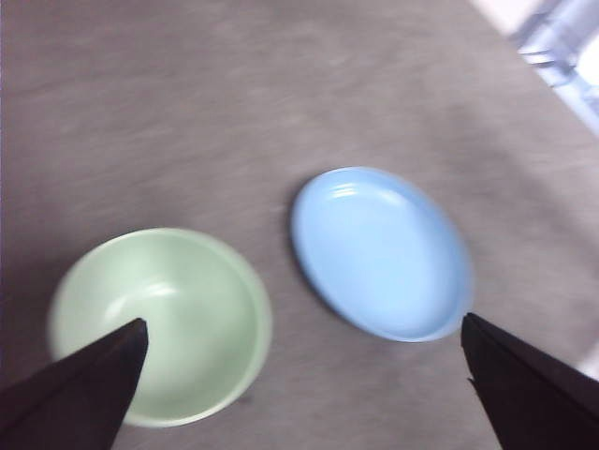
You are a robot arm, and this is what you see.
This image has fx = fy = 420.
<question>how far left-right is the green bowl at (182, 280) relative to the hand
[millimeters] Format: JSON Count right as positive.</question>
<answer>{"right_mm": -104}</answer>
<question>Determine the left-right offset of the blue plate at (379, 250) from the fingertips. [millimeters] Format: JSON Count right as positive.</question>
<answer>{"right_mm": 78}</answer>
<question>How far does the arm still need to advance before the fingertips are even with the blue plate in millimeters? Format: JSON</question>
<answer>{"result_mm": 318}</answer>
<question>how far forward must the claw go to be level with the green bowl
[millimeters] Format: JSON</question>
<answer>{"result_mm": 208}</answer>
